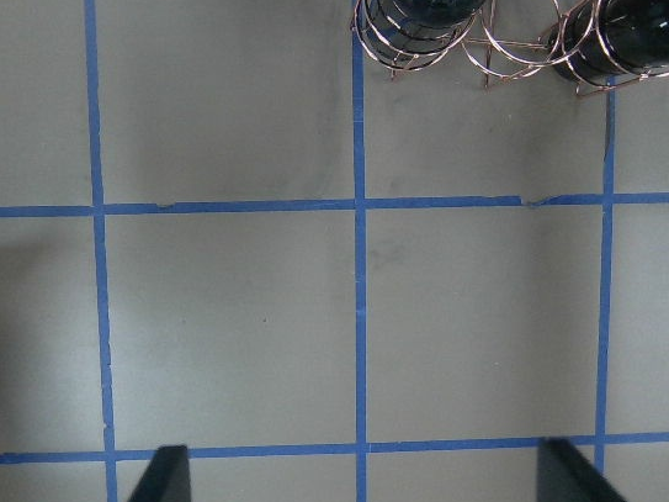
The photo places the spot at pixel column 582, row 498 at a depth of 123 millimetres.
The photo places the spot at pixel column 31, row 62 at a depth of 506 millimetres.
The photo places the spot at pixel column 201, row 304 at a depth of 540 millimetres.
